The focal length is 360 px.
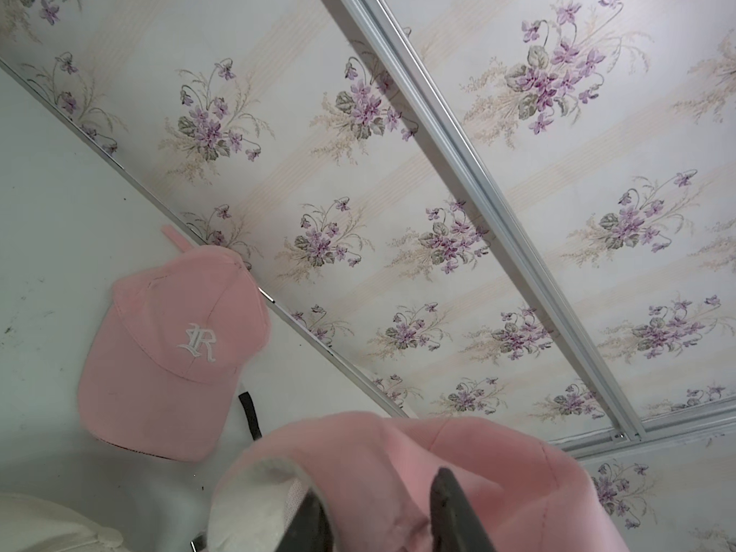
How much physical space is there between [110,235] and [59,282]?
8.4 cm

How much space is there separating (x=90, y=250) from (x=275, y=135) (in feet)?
0.844

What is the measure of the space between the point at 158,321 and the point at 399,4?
16.45 inches

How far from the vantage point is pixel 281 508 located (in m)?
0.113

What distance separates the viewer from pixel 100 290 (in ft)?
1.430

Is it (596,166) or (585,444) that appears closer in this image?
(596,166)

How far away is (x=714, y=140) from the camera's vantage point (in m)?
0.421

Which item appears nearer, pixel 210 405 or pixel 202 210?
pixel 210 405

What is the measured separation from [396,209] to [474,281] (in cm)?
17.7

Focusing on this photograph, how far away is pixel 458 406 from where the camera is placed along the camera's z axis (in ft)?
2.598

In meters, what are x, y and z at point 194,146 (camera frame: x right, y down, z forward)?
(-0.239, -0.168, 0.522)

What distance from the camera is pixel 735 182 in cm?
44.3

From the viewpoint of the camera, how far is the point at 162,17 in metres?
0.435

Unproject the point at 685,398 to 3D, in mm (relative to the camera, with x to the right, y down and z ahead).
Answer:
(607, 218, 659)

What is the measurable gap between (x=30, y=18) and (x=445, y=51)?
48.6 centimetres

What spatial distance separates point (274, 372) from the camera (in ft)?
1.862

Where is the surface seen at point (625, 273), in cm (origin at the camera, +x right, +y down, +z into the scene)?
(39.7, -0.4, 54.1)

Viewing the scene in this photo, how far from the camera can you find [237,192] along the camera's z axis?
1.818ft

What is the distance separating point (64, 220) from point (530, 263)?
58.2cm

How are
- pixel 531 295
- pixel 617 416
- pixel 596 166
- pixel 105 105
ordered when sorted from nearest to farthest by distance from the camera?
pixel 596 166 → pixel 105 105 → pixel 531 295 → pixel 617 416

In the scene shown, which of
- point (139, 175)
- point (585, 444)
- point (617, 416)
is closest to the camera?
point (139, 175)

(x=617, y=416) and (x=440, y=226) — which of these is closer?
(x=440, y=226)

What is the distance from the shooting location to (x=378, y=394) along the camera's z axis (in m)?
0.760
